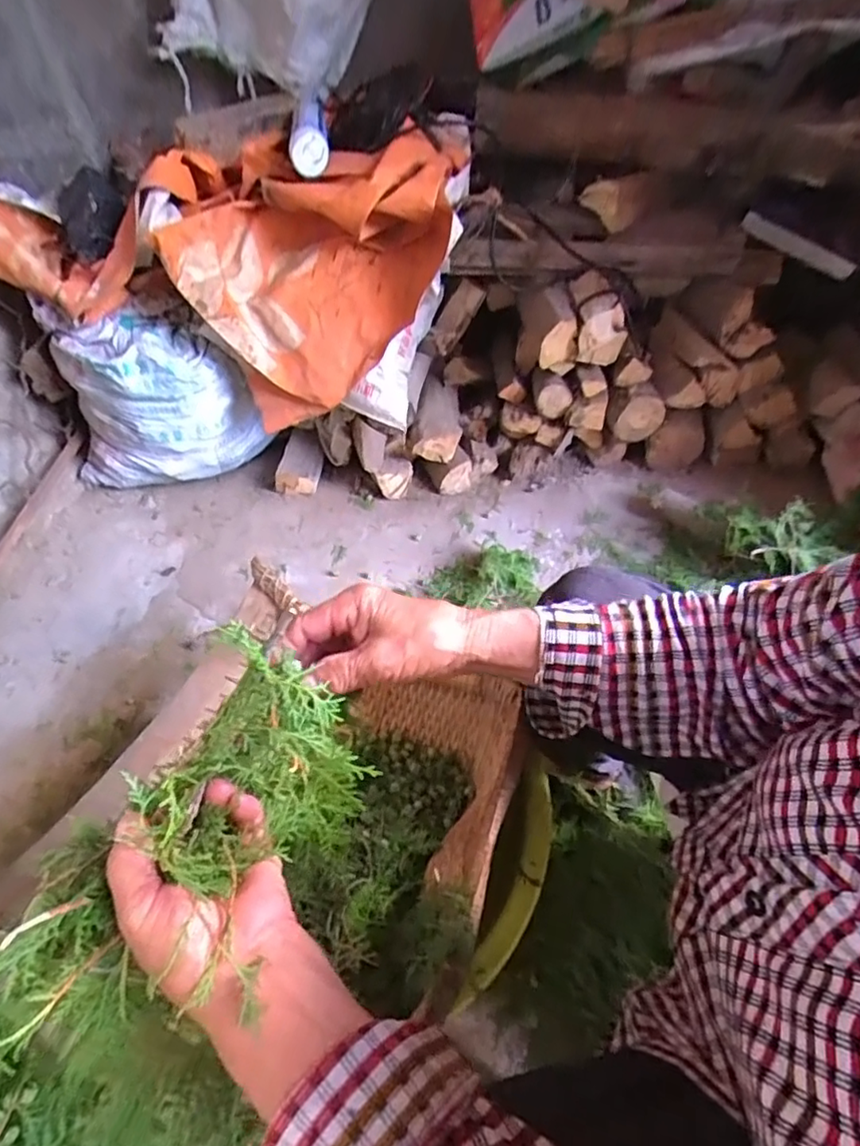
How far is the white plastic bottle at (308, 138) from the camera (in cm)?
102.0
